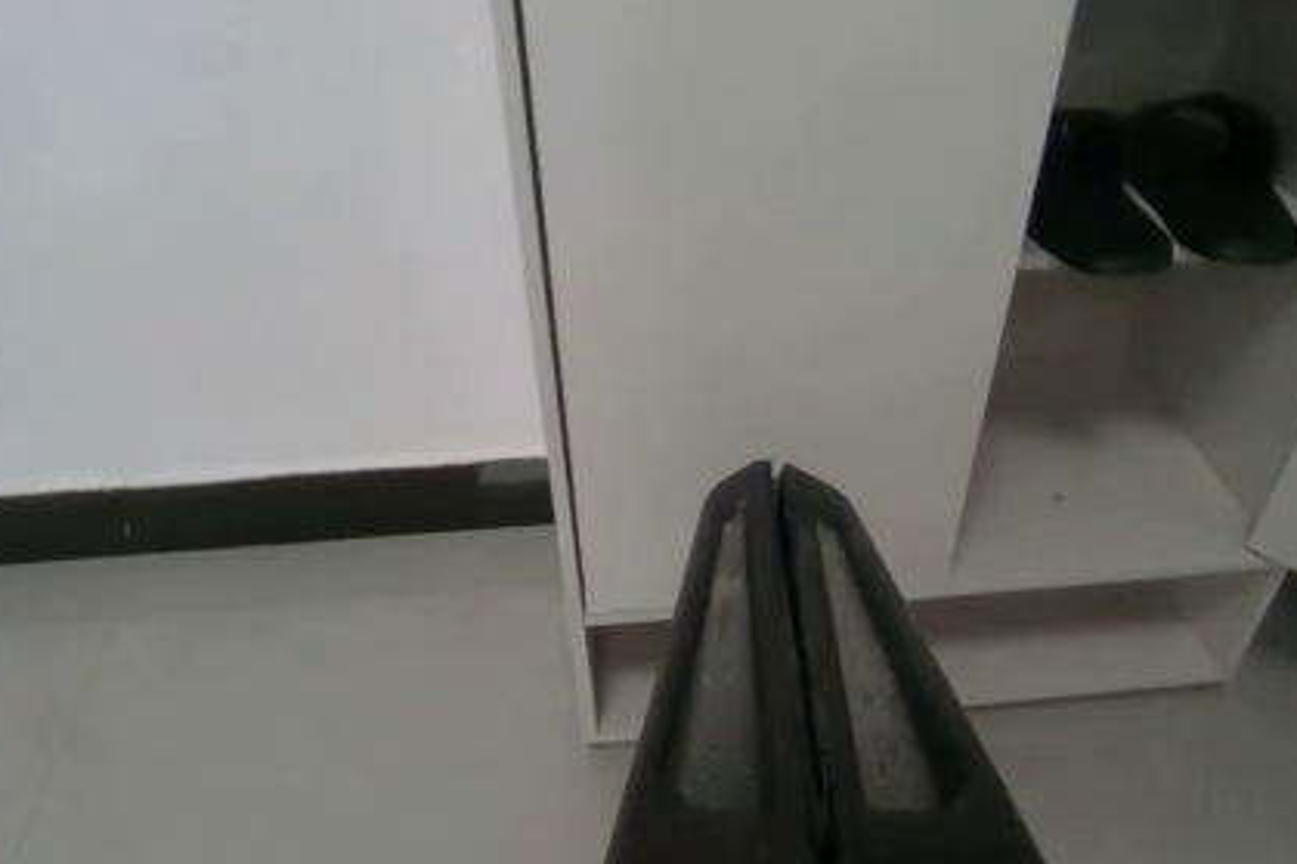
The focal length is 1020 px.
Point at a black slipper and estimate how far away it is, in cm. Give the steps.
Pixel: (1202, 144)
Edge pixels: (1143, 198), (1274, 172)
Size in the image = sqrt((1274 - 1143)^2 + (198 - 172)^2) = 134 px
Real size ≈ 8.3 cm
Depth = focal length * real size / size in the image = 1020 * 8.3 / 134 = 63.2 cm
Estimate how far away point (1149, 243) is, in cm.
56.7
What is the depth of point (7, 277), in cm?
70.8
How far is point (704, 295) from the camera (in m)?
0.49
